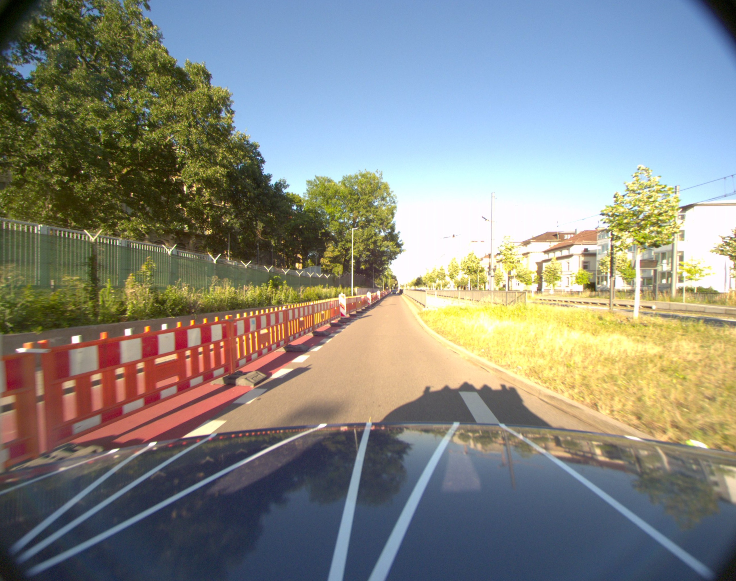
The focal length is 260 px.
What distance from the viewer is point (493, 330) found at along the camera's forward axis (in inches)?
351

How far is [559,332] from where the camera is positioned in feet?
28.3

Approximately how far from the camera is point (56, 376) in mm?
2356

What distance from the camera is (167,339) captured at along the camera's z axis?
7.28 m

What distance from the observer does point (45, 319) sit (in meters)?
5.33

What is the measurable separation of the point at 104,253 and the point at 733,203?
6465cm

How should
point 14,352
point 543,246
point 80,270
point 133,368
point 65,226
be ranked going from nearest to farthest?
point 133,368
point 14,352
point 80,270
point 65,226
point 543,246

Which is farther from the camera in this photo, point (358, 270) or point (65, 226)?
point (358, 270)

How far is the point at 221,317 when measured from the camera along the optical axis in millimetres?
9132

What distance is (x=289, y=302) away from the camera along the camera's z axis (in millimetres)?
14477

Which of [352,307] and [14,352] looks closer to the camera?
[14,352]

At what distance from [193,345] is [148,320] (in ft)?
15.7

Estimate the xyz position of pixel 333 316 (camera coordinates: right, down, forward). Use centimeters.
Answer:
(-160, 101, 1150)

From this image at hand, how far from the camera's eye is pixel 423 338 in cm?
871

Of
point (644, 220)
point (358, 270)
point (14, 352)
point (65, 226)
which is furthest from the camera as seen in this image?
point (358, 270)

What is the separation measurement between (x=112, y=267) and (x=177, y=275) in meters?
2.46

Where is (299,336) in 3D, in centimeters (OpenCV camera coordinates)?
(-202, 123, 746)

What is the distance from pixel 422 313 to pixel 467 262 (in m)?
17.3

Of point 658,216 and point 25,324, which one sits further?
point 658,216

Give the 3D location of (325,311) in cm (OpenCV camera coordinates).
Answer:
(-173, 72, 1015)

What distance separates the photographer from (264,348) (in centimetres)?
550

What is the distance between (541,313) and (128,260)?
702 inches

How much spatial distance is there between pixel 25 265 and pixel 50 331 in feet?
11.1
